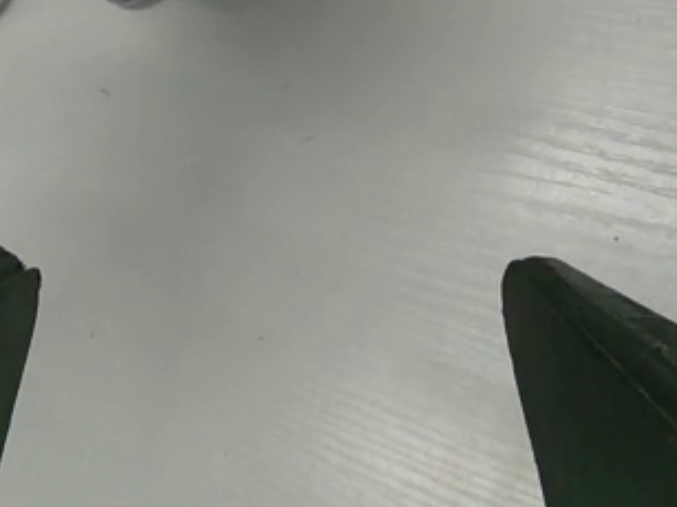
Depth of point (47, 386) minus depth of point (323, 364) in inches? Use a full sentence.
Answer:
Point (47, 386) is more remote from the camera than point (323, 364) by 2.7 inches.
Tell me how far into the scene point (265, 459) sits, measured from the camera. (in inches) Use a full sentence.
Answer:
The range from the camera to point (265, 459) is 11.9 inches.
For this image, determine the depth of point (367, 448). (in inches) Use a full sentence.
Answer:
Along the camera's viewing axis, point (367, 448) is 11.1 inches out.
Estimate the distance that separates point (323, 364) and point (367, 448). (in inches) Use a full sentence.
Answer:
A string stretched from point (323, 364) to point (367, 448) would measure 1.2 inches.
